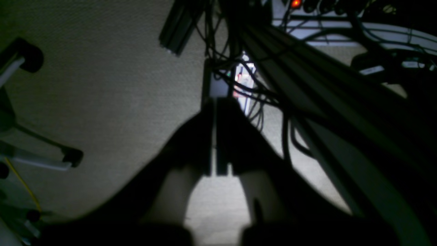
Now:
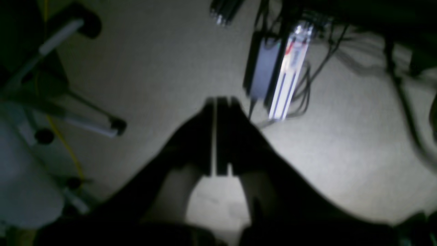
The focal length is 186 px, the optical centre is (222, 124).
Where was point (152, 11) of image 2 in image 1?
[98, 44]
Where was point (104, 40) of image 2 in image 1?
[49, 73]
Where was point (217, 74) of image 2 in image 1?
[174, 102]
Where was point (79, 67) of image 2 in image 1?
[22, 100]
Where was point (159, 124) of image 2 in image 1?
[119, 151]
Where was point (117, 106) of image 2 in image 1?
[71, 136]
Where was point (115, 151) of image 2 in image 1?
[74, 181]
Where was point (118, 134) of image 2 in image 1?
[73, 165]
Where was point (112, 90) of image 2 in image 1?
[62, 121]
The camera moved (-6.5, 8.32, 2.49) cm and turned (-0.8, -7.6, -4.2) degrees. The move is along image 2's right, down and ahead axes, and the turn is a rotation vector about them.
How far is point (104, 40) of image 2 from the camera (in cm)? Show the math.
Match in image 1: (49, 73)
Lens distortion: small
Without the rotation = (49, 73) rotated by (0.8, 7.6, 4.2) degrees = (93, 65)
Shift in y = 65 - 40 = 25 px
Pixels from centre = 65 - 124 = -59 px
Depth = (focal length · move down - pixels from centre · move ahead) / shift = (186 · 8.32 - (-59) · 2.49) / 25 = (1547.52 - (-146.91)) / 25 = 1694.43 / 25 = 67.8 cm
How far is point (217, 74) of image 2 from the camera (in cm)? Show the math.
Match in image 1: (174, 102)
Lens distortion: small
Without the rotation = (174, 102) rotated by (0.8, 7.6, 4.2) degrees = (201, 97)
Shift in y = 97 - 74 = 23 px
Pixels from centre = 97 - 124 = -27 px
Depth = (focal length · move down - pixels from centre · move ahead) / shift = (186 · 8.32 - (-27) · 2.49) / 23 = (1547.52 - (-67.23)) / 23 = 1614.75 / 23 = 70.2 cm
